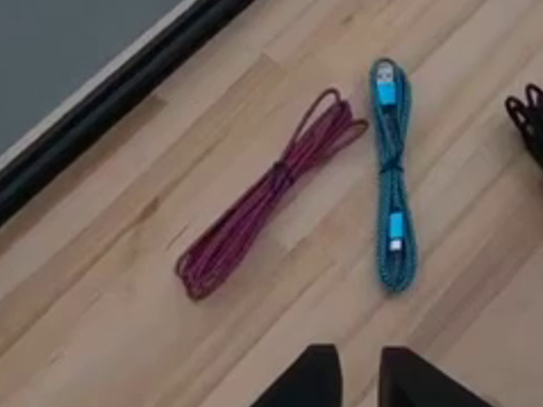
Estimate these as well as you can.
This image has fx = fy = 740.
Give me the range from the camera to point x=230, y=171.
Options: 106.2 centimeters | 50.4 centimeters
50.4 centimeters

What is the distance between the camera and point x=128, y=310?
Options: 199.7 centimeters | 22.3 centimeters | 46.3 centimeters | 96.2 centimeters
46.3 centimeters

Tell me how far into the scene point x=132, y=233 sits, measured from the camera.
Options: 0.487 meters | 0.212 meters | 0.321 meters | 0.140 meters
0.487 meters

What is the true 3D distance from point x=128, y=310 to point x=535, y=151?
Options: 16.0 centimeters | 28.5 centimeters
28.5 centimeters

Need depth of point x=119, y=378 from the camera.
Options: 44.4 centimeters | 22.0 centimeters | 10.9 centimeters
44.4 centimeters

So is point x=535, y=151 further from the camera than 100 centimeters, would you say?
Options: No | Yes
No

